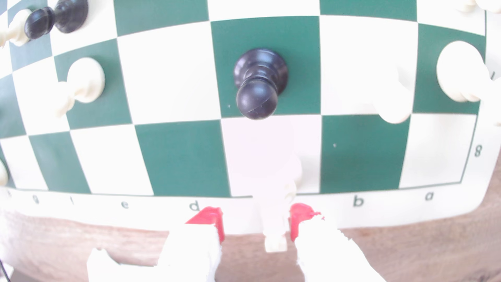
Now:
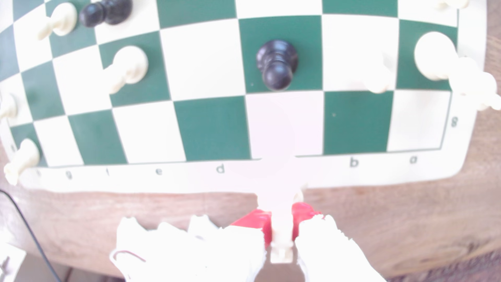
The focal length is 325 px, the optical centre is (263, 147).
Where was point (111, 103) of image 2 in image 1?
[68, 124]
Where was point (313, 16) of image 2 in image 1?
[308, 18]
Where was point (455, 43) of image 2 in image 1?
[483, 56]
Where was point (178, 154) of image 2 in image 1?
[143, 188]
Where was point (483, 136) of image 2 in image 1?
out of view
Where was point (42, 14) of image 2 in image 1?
[5, 22]
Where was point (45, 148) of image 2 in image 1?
[11, 169]
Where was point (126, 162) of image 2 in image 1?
[89, 192]
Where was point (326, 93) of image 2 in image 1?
[324, 117]
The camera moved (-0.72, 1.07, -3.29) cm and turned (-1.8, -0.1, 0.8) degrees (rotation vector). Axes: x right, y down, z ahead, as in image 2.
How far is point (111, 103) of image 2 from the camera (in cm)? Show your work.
Match in image 1: (68, 124)
Lens distortion: too large to triangulate
Depth ≈ 15.4 cm
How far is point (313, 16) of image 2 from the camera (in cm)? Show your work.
Match in image 1: (308, 18)
Lens distortion: too large to triangulate
Depth ≈ 12.9 cm
